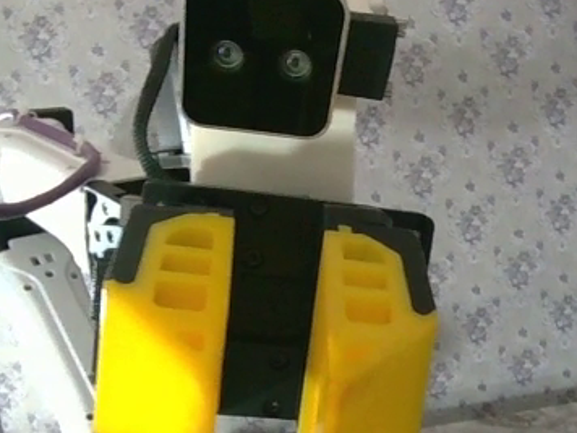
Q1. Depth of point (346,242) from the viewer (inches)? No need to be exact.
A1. Approximately 7 inches

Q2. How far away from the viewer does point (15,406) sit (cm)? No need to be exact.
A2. Approximately 76 centimeters

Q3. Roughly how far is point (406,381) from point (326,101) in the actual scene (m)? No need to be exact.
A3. Approximately 0.09 meters

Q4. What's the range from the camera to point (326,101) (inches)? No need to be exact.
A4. Approximately 7 inches

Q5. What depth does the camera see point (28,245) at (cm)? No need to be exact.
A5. Approximately 47 centimeters

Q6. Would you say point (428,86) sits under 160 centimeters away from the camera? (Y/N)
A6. Y

